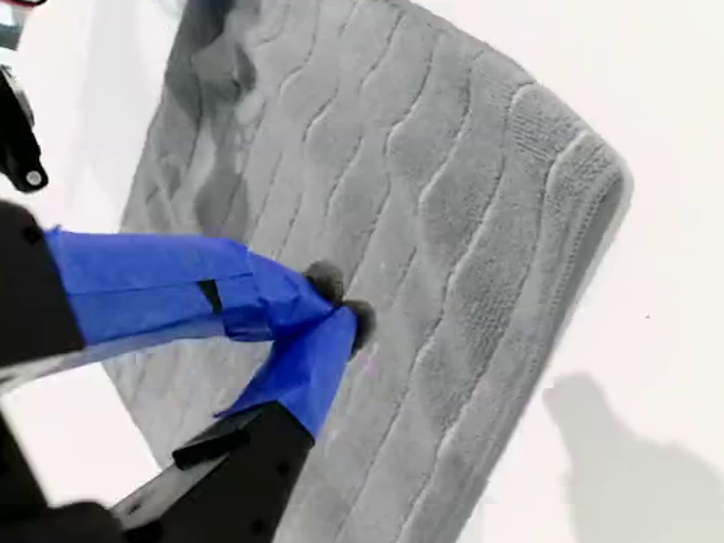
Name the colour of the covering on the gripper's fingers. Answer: The covering on the fingers is blue.
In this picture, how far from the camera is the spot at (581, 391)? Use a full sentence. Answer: The camera sees the spot at (581, 391) at a depth of 20.3 centimetres.
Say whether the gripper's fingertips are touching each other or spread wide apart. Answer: The fingertips are close together, nearly or fully touching.
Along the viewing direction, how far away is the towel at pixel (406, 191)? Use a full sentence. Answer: The estimated depth of the towel at pixel (406, 191) from the camera is 24.9 centimetres.
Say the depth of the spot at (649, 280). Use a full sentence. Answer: The photo places the spot at (649, 280) at a depth of 18.8 centimetres.
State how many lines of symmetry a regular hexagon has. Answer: A regular hexagon has six lines of symmetry.
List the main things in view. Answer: A grey textured towel, a pale surface, and a robot gripper with blue-covered fingers and dark tips are in view.
